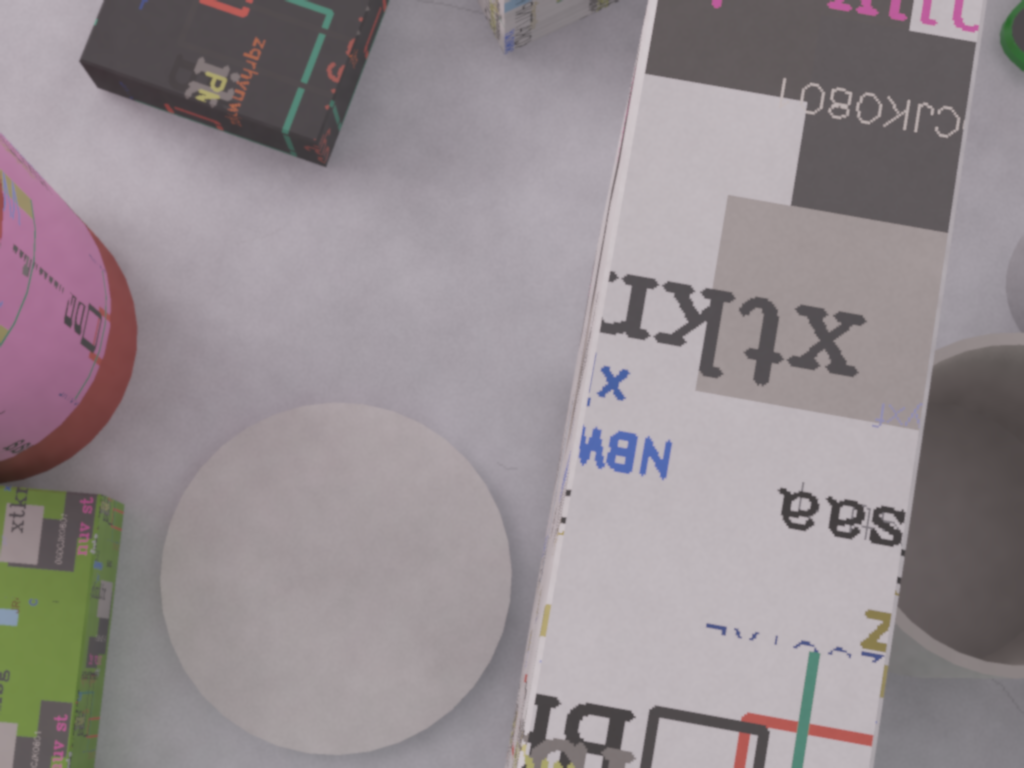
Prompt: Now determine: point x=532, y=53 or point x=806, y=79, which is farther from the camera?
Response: Point x=532, y=53.

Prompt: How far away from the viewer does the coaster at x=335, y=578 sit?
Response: Approximately 561 millimetres.

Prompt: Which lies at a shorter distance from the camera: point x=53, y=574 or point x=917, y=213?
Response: Point x=917, y=213.

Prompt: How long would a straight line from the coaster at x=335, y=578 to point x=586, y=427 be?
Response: Approximately 274 millimetres.

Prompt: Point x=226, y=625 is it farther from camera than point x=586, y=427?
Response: Yes.

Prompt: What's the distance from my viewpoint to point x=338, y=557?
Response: Approximately 562 millimetres.

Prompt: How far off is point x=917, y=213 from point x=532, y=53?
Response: Approximately 300 millimetres.

